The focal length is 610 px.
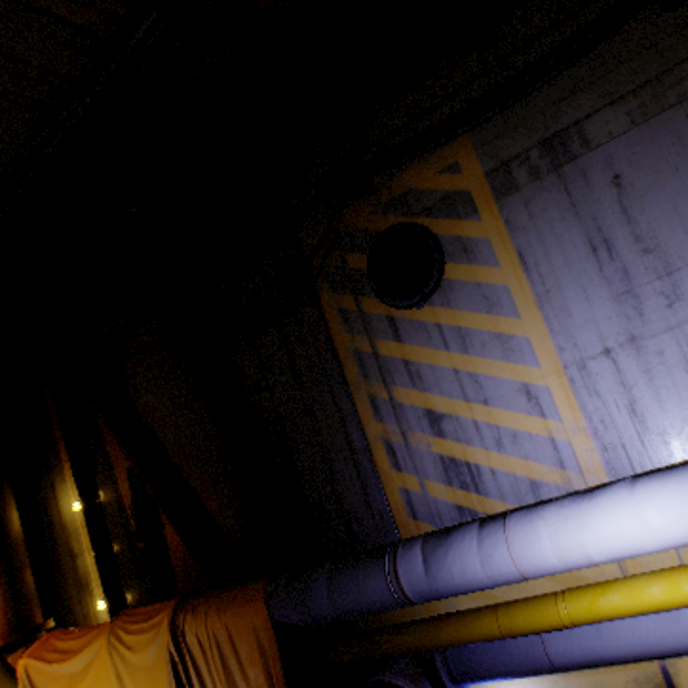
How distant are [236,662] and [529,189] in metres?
4.91

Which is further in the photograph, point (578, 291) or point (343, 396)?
point (343, 396)

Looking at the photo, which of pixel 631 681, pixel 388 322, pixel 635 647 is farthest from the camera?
pixel 388 322

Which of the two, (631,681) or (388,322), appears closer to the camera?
(631,681)

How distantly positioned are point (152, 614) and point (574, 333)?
4.90 m

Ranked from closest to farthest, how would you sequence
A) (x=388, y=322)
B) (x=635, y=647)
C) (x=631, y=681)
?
1. (x=635, y=647)
2. (x=631, y=681)
3. (x=388, y=322)

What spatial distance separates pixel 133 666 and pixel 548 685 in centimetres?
400

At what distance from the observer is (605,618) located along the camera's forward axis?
3.89 meters

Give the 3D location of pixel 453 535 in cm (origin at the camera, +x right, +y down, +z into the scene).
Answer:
(82, 142, 442)

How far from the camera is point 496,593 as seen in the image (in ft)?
17.6

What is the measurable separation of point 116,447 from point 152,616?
107 inches

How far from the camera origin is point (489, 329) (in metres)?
5.43

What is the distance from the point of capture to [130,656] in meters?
6.14

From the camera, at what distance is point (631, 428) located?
478 centimetres

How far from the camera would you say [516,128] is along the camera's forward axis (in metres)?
5.32

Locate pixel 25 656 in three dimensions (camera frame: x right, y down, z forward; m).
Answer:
(-3.52, 3.50, 6.91)

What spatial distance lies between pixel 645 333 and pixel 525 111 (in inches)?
85.7

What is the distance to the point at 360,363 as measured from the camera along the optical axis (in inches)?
243

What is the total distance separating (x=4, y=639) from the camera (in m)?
7.49

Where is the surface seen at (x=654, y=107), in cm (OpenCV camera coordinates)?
(247, -186, 471)

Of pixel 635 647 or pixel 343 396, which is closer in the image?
pixel 635 647

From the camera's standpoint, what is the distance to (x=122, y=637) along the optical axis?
20.5 ft

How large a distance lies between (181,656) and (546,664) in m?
3.35
